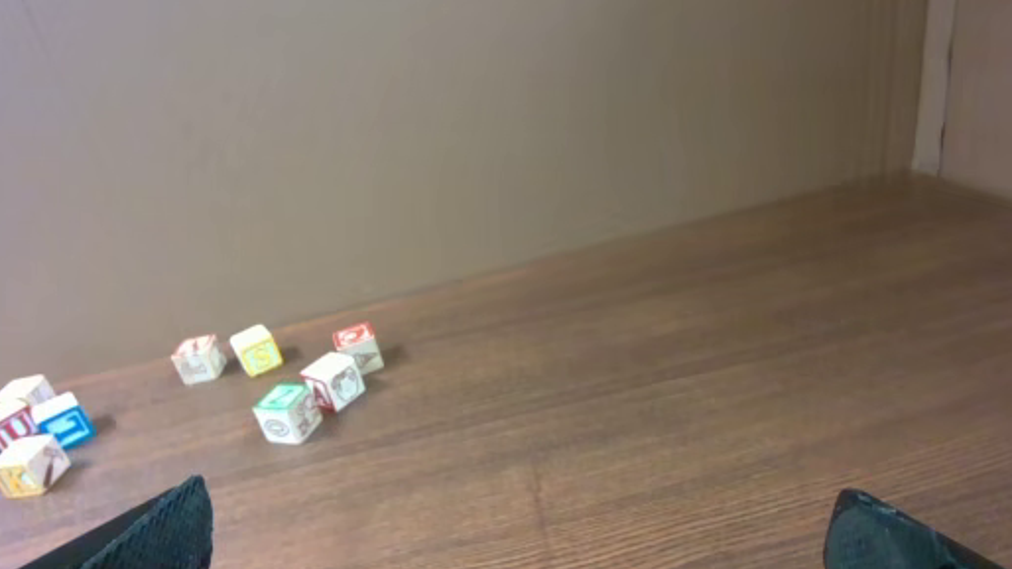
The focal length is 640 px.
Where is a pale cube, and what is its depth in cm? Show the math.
Location: (286, 414)
Edge pixels: (275, 386), (300, 441)
Size in pixels = sqrt((300 - 275)^2 + (441 - 386)^2) = 60 px
Real size: about 4.4 cm
Depth = focal length * real size / size in pixels = 640 * 4.4 / 60 = 46.9 cm
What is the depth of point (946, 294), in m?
0.46
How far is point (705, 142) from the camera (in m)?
0.63
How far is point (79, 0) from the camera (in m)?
0.49
